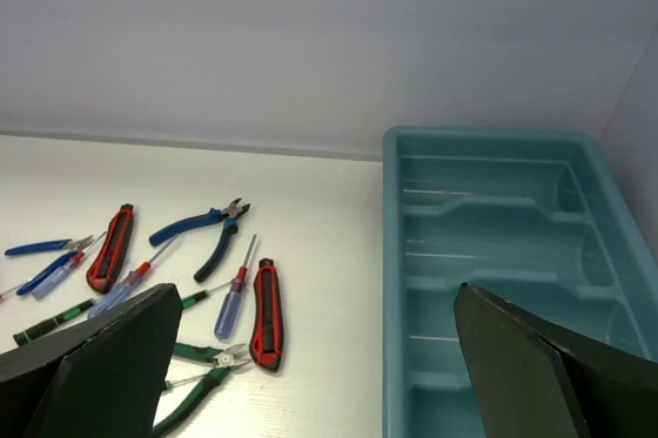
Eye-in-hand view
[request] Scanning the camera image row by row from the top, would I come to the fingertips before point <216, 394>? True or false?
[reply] True
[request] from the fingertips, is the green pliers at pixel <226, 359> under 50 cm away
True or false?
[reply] True
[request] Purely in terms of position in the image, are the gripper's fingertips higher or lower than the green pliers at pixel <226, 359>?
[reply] Higher
